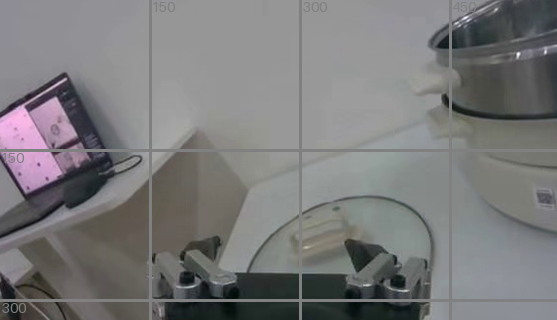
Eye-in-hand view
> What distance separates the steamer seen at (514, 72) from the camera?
11.3 inches.
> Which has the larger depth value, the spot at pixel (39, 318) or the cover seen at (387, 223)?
The spot at pixel (39, 318).
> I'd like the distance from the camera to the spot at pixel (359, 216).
21.0 inches.
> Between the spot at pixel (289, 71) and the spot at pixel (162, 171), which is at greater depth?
The spot at pixel (162, 171).
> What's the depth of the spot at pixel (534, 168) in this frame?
12.9 inches.
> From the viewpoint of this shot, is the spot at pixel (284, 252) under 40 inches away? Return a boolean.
True
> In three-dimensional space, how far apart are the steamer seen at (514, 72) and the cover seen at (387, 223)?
10.6 inches.
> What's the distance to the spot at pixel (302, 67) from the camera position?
28.5 inches.
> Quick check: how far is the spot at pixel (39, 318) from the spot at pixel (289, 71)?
44.1 inches.
